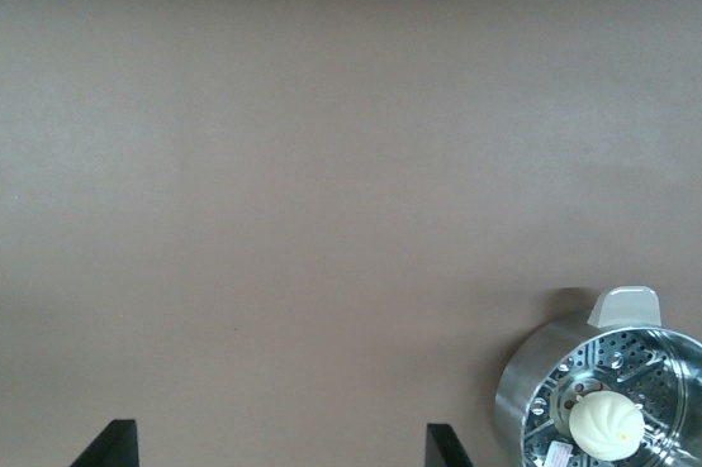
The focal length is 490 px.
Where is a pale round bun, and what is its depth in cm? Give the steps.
Position in the image: (605, 420)
Opposite edges: (606, 390), (606, 461)
Size in the image = 461 - 390 = 71 px
Actual size ~ 8.0 cm
Distance = focal length * actual size / size in the image = 490 * 8.0 / 71 = 55.2 cm
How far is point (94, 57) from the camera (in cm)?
52.3
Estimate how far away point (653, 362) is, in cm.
58.1
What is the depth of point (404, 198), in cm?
55.6
